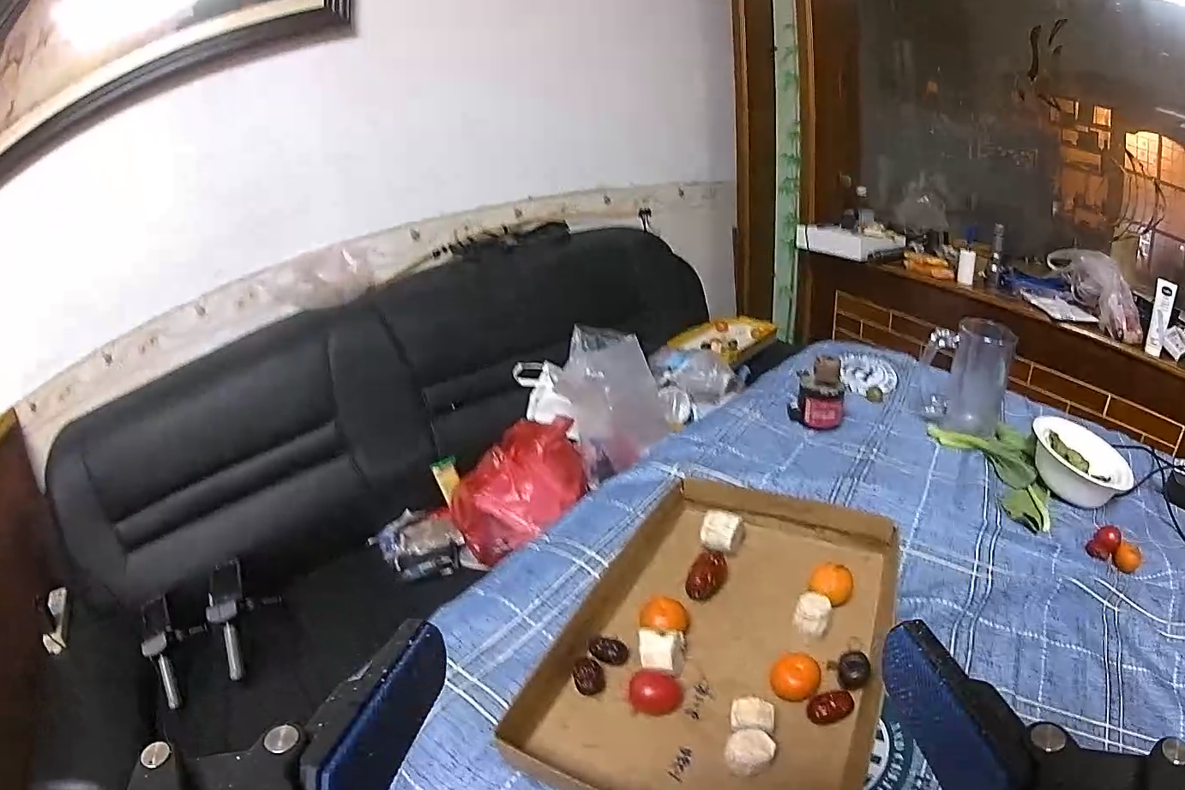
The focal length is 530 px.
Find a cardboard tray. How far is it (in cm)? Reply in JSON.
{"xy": [659, 772], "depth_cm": 28.2}
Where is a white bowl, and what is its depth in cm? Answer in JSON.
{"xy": [1084, 490], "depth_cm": 44.9}
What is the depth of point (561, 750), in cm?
29.4
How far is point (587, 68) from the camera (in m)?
1.23
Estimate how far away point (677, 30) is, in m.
1.33
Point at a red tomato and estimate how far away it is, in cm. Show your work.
Location: (655, 691)
Endpoints: (628, 693), (682, 693)
Size in the image = 682 - 628 = 54 px
True size ~ 3.4 cm
Distance from the camera = focal length * true size / size in the image = 530 * 3.4 / 54 = 33.4 cm
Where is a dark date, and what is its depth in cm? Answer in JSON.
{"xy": [831, 707], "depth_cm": 30.2}
